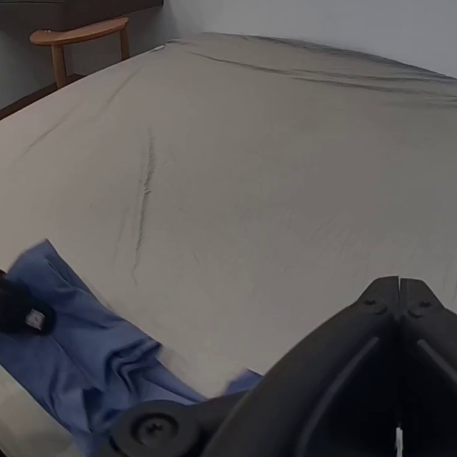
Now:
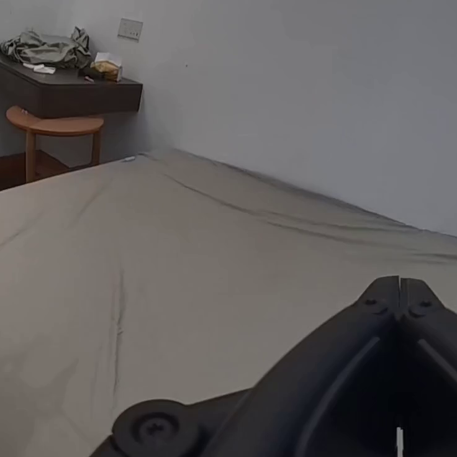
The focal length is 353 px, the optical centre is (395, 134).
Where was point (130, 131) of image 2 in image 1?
[157, 24]
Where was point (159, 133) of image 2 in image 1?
[186, 21]
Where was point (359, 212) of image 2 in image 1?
[396, 65]
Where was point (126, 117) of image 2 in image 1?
[150, 12]
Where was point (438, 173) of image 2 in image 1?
out of view
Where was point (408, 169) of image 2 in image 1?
[444, 18]
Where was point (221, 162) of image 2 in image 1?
[251, 36]
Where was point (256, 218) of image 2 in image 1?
[289, 77]
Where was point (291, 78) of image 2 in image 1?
out of view
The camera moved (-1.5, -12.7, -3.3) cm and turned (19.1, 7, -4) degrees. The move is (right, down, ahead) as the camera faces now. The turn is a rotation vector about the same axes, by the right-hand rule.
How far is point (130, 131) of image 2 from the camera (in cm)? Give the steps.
Same point in image 1: (157, 24)
Lens distortion: too large to triangulate
Depth ~ 148.8 cm
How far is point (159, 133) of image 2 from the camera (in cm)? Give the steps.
Same point in image 1: (186, 21)
Lens distortion: too large to triangulate
Depth ~ 148.0 cm
